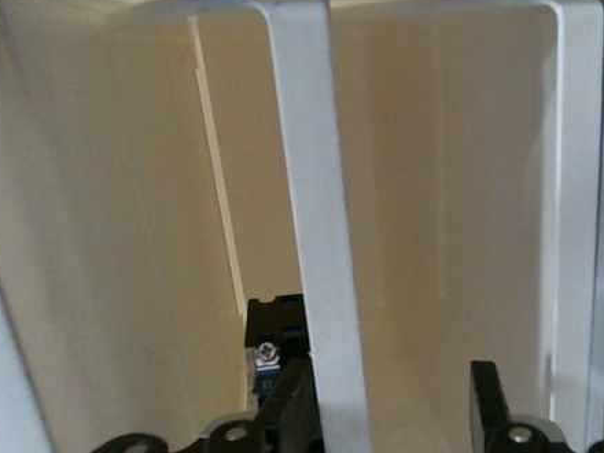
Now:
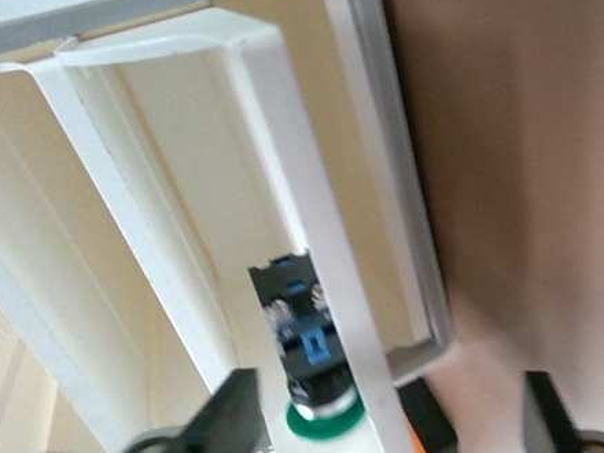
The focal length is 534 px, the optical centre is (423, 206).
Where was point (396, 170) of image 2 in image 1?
[602, 398]
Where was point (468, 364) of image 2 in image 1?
out of view
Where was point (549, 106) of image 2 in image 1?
out of view
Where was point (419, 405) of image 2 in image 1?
out of view
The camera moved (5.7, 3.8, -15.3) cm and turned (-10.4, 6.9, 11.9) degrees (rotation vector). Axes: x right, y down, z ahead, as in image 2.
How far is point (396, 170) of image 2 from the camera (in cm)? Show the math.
In image 1: (602, 398)
Lens distortion: small
Without the rotation = (602, 398) rotated by (10.4, -6.9, -11.9) degrees = (551, 259)
Shift in x = 551 - 396 = 155 px
Pixels from centre = 551 - 423 = 128 px
Depth = (focal length * move right - pixels from centre * move ahead) / shift = (534 * 5.7 - 128 * (-15.3)) / 155 = (3043.8 - (-1958.4)) / 155 = 5002.2 / 155 = 32.3 cm
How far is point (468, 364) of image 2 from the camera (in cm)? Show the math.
In image 1: out of view, so can't triangulate
Depth by eye ~ 38.4 cm
